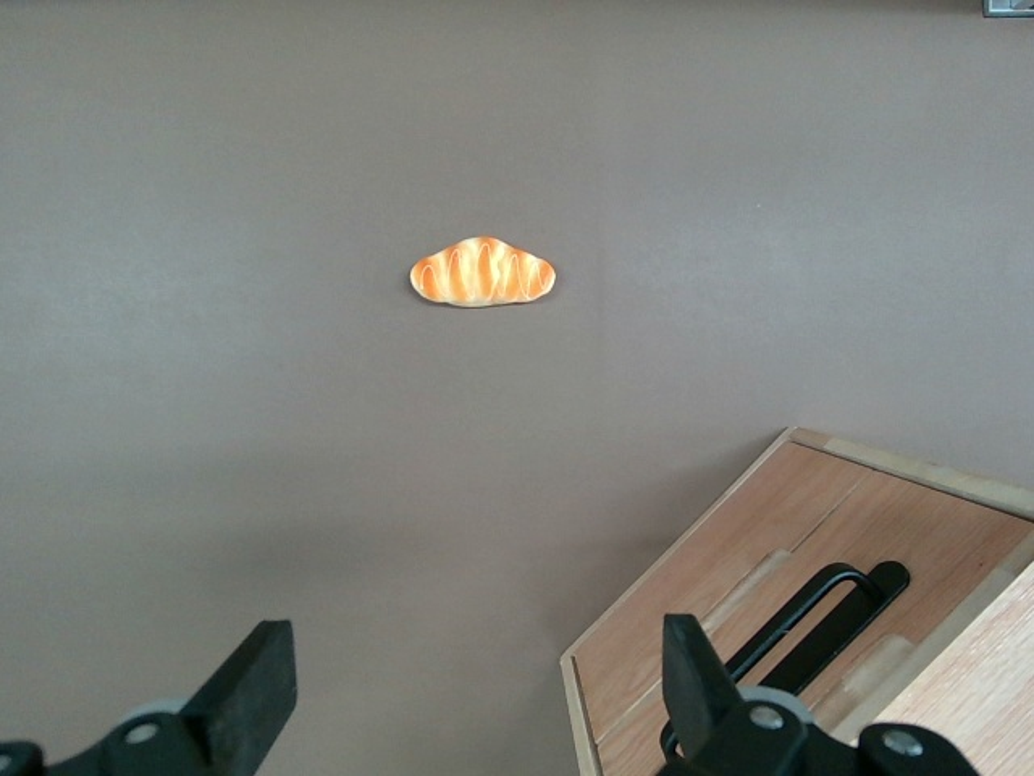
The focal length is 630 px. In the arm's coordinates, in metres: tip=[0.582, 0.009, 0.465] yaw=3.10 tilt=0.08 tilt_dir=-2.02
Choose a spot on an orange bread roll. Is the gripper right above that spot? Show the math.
Orange bread roll: pixel (479, 274)
Spot straight below the gripper: (491, 410)
Offset right in the image ≈ -0.009 m
Offset up in the image ≈ 0.127 m
Image right, in the arm's axes = (cos(yaw), sin(yaw)) = (cos(3.10), sin(3.10)) = (-0.999, 0.042)
Image up, in the arm's axes = (-sin(yaw), cos(yaw)) = (-0.042, -0.999)
Move = offset right · image right + offset up · image up = -0.009 · (-0.999, 0.042) + 0.127 · (-0.042, -0.999) = (0.004, -0.127) m
Target = tip + move = (0.582, 0.009) + (0.004, -0.127) = (0.586, -0.118) m
Distance to move = √(0.004² + (-0.127)²) = 0.127 m
Lined up (within 0.02 m)? 0.127 ≥ 0.02, so no
